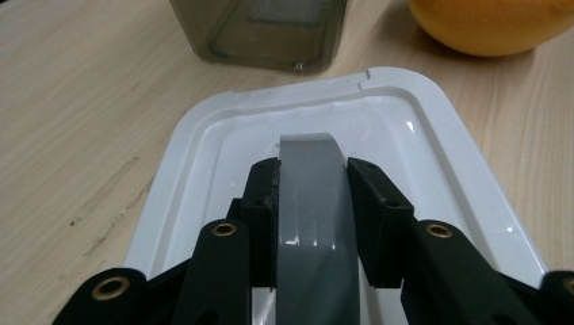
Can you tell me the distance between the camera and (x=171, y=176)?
181mm

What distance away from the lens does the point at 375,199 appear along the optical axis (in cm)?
7.8

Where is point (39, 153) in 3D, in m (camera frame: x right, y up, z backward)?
(-0.177, 0.006, -0.209)

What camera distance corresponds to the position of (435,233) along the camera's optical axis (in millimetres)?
69

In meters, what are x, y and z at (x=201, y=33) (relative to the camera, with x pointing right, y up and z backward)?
(-0.067, 0.101, -0.228)

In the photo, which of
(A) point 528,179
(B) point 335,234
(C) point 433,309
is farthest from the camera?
(A) point 528,179

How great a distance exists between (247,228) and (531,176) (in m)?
0.193

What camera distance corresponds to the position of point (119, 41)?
28.4 cm

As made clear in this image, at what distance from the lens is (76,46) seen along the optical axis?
283 mm

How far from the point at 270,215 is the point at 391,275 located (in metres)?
0.036

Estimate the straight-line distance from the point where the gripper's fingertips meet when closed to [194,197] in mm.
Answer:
93

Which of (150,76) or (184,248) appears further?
(150,76)

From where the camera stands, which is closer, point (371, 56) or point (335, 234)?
point (335, 234)

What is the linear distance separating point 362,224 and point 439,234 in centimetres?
2.2

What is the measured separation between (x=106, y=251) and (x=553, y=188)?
263mm

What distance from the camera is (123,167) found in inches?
7.80

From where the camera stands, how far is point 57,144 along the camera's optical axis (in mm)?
213

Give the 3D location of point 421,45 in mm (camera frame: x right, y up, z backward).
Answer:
(118, 103, -257)

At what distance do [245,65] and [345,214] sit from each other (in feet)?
0.626

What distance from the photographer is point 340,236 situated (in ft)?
0.283

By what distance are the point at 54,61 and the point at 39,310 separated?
0.227 meters

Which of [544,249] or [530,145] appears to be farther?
[530,145]

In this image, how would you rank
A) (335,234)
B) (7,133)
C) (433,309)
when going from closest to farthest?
(433,309)
(335,234)
(7,133)

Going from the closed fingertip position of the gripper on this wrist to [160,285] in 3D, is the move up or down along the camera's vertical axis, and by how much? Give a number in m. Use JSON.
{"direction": "down", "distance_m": 0.019}

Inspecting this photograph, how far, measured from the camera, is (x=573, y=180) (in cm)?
17.6

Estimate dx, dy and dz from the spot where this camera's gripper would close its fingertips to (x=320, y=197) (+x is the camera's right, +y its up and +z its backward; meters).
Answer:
(0.001, -0.003, 0.020)

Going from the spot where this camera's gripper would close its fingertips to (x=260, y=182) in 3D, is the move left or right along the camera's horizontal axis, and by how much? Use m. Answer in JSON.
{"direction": "left", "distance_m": 0.017}
